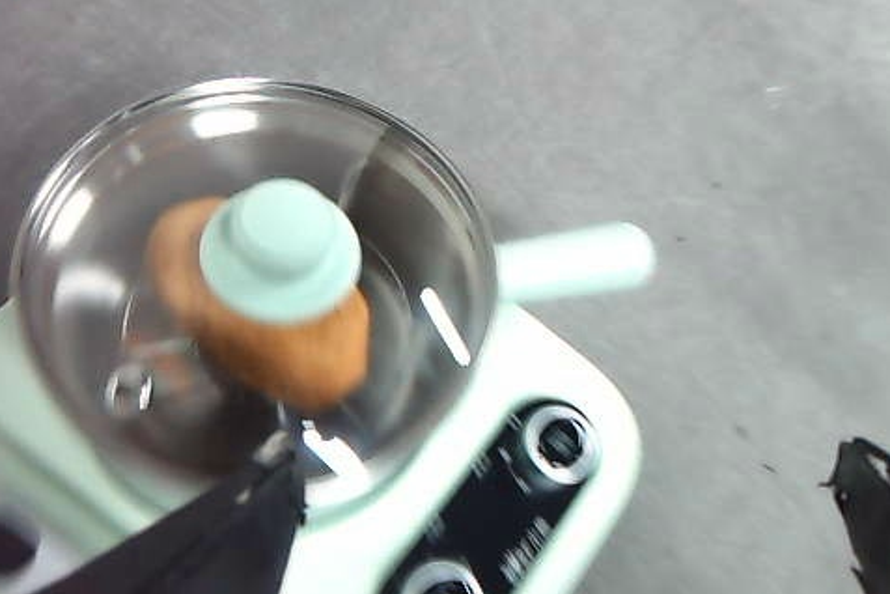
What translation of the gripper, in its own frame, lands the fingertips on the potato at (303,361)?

Left by 9.0 centimetres, down by 5.8 centimetres, forward by 14.8 centimetres

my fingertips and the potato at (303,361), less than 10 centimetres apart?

No

